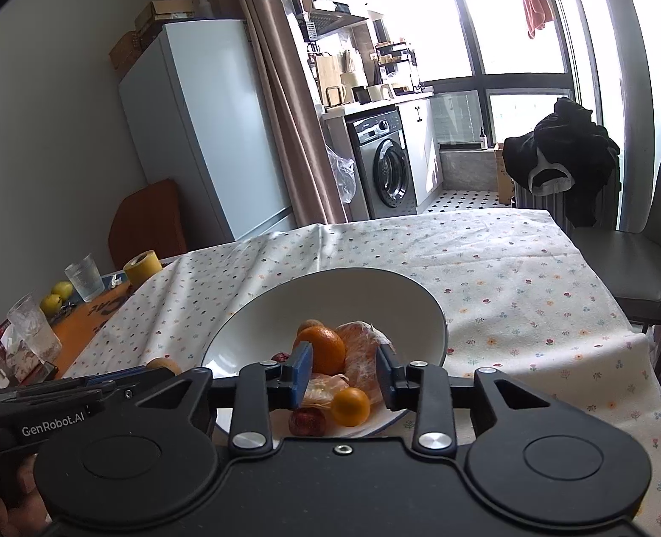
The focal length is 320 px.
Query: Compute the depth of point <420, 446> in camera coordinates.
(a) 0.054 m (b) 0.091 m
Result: a
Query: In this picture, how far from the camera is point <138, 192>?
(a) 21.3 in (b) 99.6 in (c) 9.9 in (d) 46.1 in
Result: d
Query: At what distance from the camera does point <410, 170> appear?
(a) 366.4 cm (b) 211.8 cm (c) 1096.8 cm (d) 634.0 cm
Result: b
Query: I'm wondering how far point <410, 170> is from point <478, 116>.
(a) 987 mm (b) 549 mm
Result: a
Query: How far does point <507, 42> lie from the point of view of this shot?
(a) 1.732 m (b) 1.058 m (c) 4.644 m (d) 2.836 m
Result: a
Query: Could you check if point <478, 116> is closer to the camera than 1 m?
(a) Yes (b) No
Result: b
